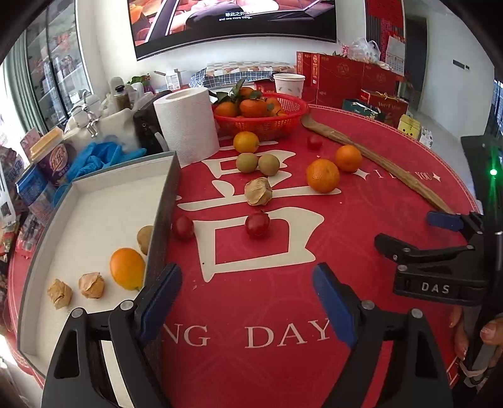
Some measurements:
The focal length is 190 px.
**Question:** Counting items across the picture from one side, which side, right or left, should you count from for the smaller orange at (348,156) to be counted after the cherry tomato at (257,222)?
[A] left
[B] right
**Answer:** [A]

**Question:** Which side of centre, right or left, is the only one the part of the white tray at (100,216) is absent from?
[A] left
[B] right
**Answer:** [B]

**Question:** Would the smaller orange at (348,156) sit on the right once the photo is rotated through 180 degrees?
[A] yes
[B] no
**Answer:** [B]

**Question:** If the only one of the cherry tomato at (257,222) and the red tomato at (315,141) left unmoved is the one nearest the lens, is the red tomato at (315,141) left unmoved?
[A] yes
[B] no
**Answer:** [B]

